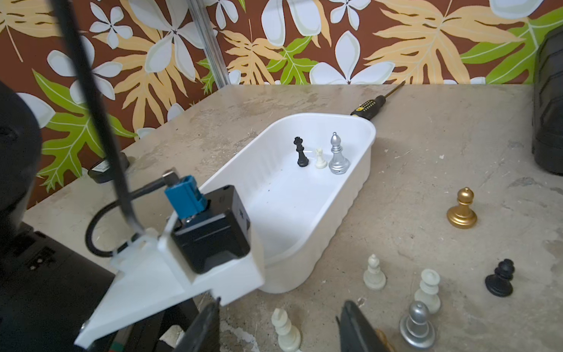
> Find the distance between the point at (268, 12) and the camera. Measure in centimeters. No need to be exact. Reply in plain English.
The distance from the camera to the point at (268, 12) is 67 centimeters.
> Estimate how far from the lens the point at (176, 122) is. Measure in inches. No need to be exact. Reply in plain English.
The depth of the point at (176, 122) is 28 inches.
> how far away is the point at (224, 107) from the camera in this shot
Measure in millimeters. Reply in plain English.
In this image, the depth of the point at (224, 107) is roughly 715 millimeters.
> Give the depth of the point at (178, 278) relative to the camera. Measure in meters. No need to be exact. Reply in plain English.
In this image, the depth of the point at (178, 278) is roughly 0.12 meters.
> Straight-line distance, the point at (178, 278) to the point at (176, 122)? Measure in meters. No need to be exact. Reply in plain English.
distance from the point at (178, 278) to the point at (176, 122) is roughly 0.67 meters
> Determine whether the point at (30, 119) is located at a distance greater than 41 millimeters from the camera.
Yes.
